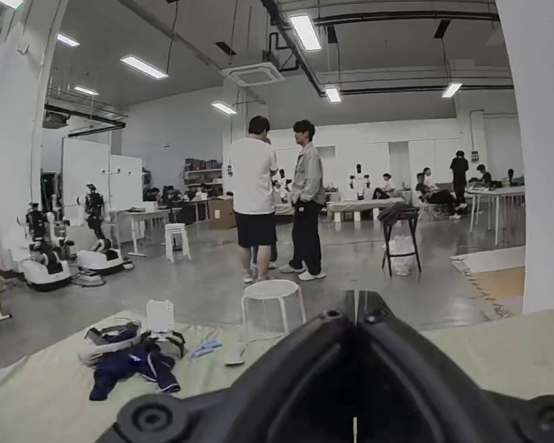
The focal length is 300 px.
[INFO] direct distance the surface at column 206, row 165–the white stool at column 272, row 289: 9.02 m.
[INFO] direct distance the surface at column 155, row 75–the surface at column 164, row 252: 3.57 m.
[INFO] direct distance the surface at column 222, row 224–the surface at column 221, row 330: 6.89 m.
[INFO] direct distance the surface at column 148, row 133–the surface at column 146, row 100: 1.41 m.
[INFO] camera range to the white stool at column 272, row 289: 1.72 m.
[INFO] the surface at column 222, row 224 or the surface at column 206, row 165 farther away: The surface at column 206, row 165.
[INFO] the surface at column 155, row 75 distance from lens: 5.54 m.
